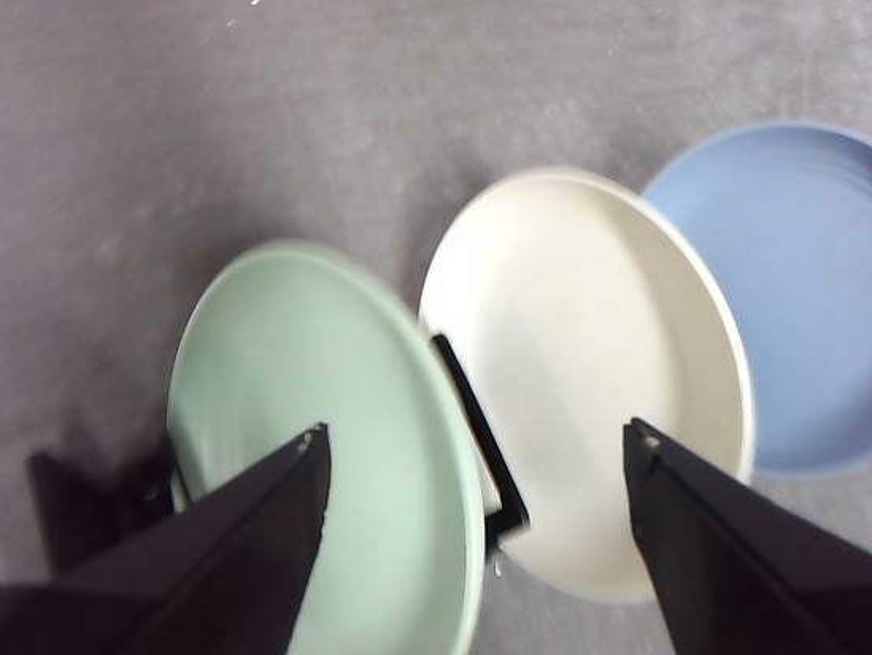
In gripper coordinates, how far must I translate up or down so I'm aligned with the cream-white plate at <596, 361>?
down: 82 mm
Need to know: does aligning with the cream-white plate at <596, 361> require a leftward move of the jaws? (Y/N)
N
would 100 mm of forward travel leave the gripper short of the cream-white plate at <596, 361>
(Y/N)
Y
